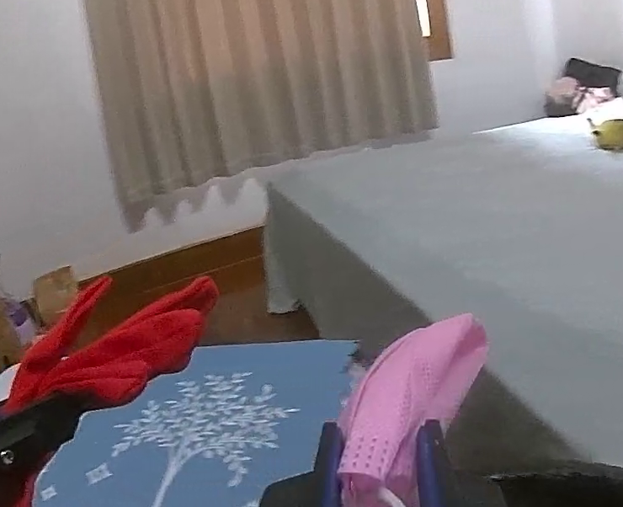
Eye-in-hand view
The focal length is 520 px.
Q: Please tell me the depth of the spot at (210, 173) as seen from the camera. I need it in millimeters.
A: 2292
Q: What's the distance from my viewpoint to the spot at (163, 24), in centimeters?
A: 202.2
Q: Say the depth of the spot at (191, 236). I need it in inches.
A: 95.2
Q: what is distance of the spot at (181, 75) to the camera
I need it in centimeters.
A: 211.8
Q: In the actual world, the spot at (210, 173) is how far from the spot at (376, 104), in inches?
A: 32.8
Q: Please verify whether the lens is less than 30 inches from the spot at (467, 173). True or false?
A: false
